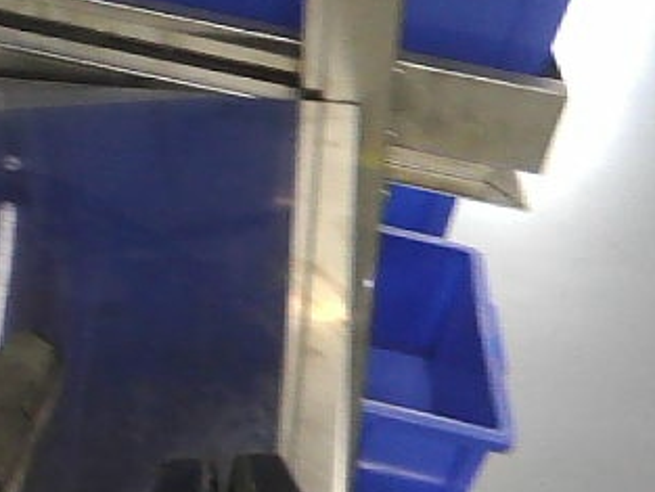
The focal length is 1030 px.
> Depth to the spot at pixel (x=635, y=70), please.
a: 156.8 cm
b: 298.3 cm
b: 298.3 cm
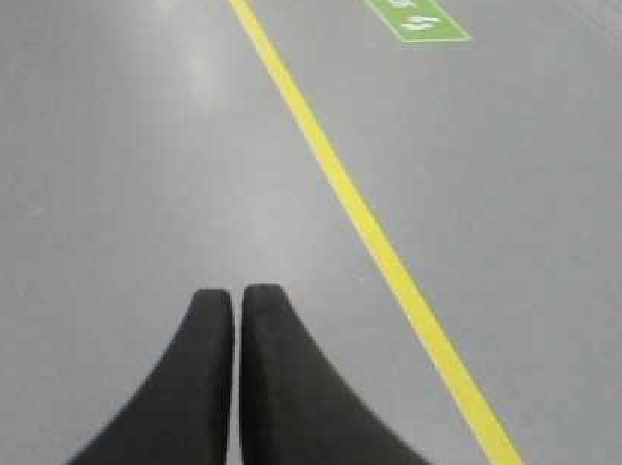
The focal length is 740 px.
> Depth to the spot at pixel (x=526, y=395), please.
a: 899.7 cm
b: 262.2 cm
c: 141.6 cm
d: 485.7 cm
c: 141.6 cm
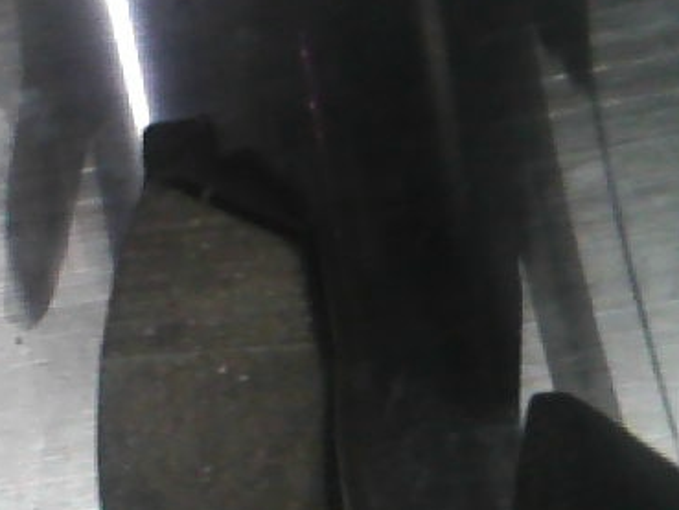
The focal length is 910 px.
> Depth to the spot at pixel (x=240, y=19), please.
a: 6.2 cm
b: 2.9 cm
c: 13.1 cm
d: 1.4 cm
c: 13.1 cm
